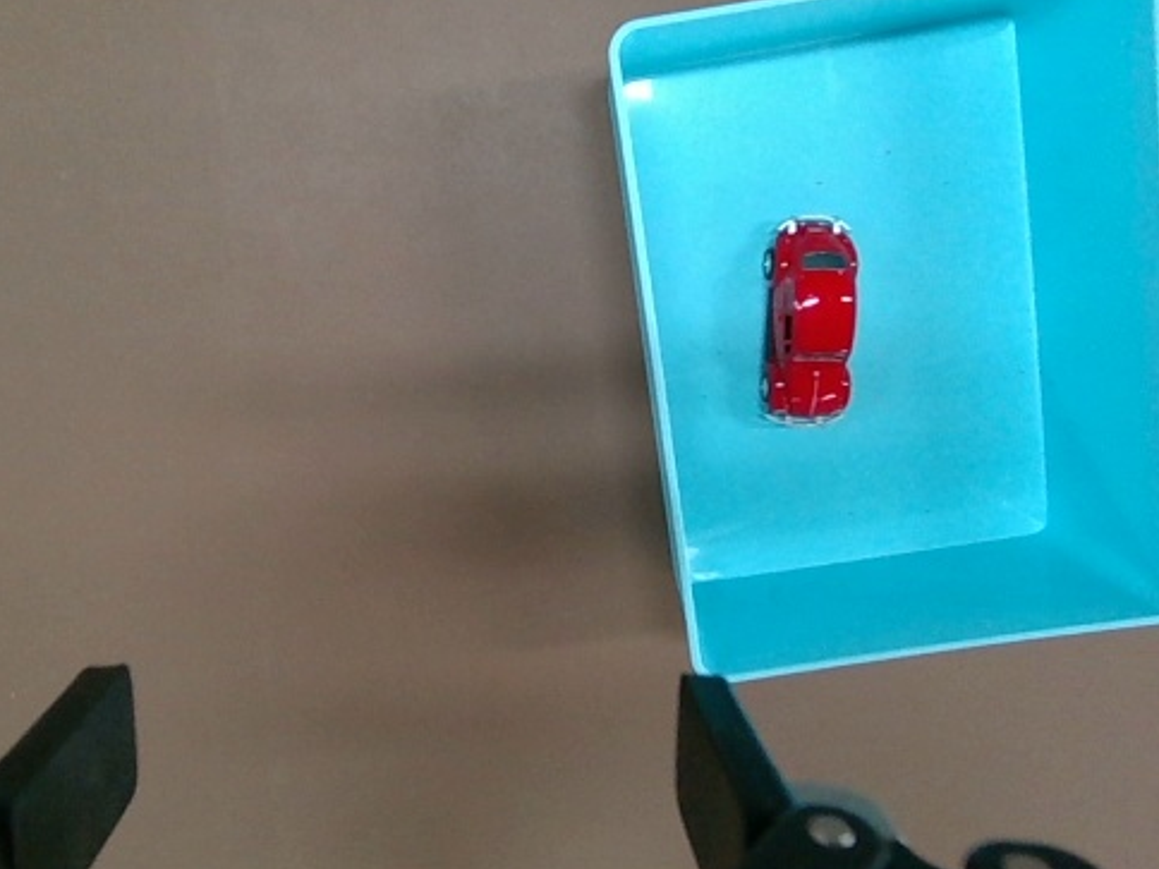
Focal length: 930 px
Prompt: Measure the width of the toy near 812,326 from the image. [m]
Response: 0.044

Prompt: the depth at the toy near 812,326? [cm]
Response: 49.0

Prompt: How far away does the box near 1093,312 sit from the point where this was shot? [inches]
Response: 18.5

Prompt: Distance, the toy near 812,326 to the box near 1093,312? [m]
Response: 0.139

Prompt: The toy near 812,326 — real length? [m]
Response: 0.108

